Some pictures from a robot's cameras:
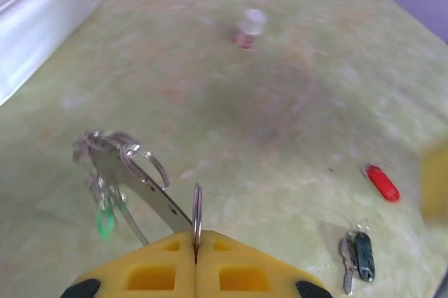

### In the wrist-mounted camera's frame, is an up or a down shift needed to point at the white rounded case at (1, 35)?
up

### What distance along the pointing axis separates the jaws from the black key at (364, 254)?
6.0 inches

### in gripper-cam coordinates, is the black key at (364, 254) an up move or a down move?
down

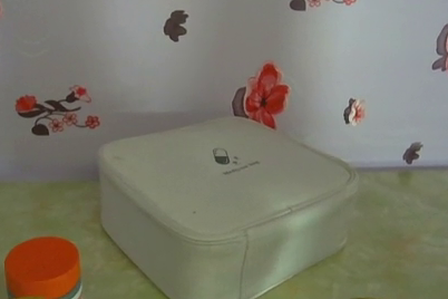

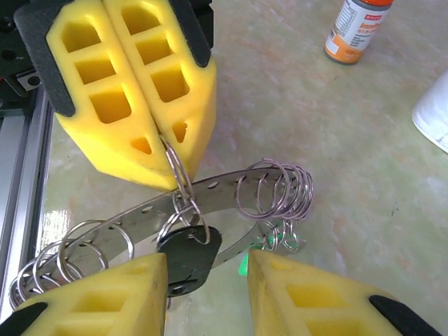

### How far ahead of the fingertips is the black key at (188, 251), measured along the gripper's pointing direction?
0.5 inches

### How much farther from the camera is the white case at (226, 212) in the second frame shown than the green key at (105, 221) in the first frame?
5.1 inches

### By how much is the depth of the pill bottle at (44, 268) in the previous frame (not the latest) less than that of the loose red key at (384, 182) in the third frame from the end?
2.9 inches

